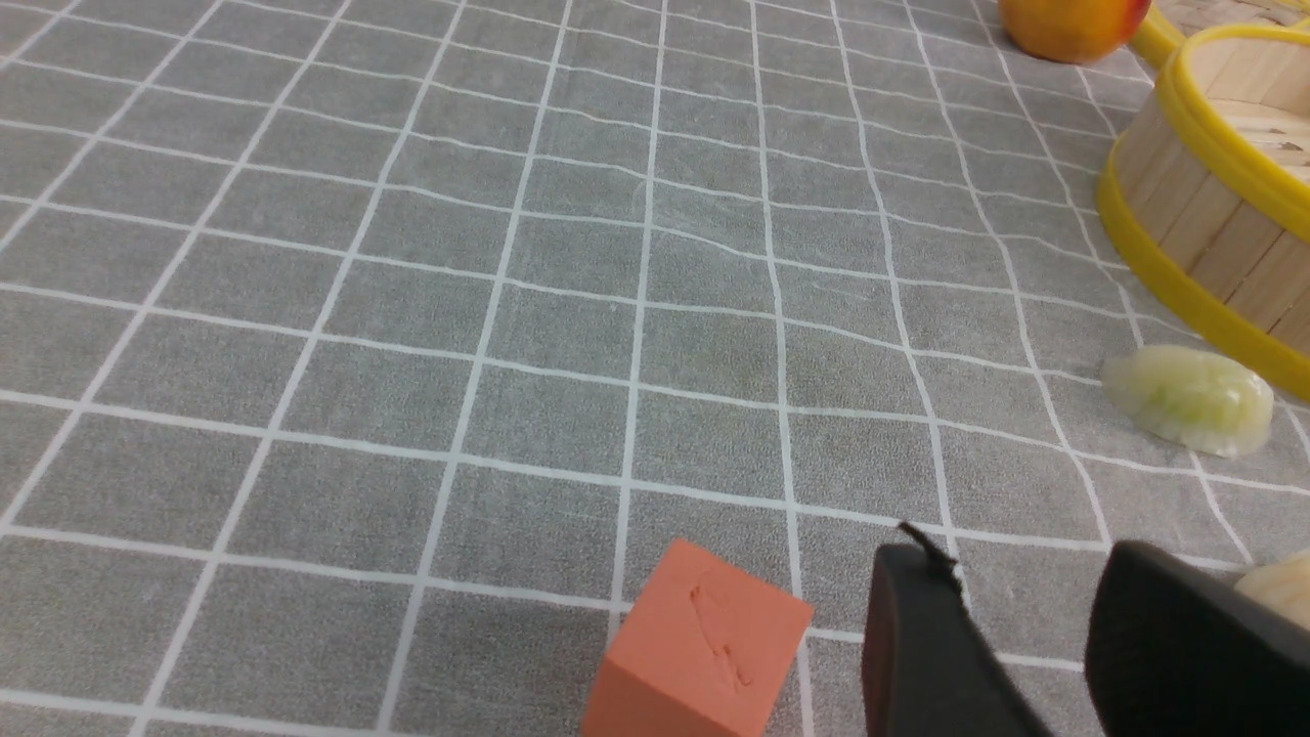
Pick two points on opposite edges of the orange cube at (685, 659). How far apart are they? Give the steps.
True size ≈ 3.4 cm
Endpoints: (618, 631), (778, 699)
Apparent size = √((778 − 618)² + (699 − 631)²) = 174 px
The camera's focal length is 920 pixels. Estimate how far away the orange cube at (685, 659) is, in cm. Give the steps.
Depth = focal length × true size ÷ apparent size = 920 × 3.4 ÷ 174 = 18.0 cm
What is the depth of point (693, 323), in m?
0.305
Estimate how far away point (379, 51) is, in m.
0.384
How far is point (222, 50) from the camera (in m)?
0.359
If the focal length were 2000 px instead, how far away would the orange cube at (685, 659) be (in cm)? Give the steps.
Depth = focal length × true size ÷ apparent size = 2000 × 3.4 ÷ 174 = 39.1 cm
